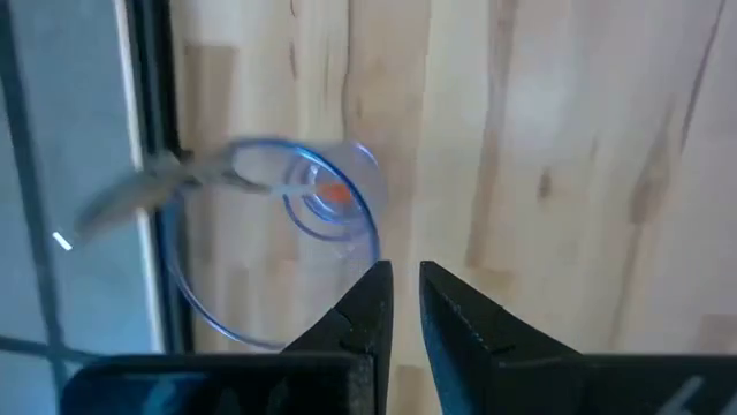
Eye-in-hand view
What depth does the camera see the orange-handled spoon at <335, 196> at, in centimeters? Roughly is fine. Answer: It's roughly 28 cm from the lens.
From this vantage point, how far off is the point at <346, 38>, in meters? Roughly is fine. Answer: Somewhere near 0.25 m.
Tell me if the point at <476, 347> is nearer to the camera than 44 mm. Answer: nope
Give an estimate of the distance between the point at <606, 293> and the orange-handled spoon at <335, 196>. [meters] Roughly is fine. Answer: I'd say 0.22 m.
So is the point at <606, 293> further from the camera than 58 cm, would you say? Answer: nope
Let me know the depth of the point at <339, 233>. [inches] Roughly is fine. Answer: Looks like 12 in.
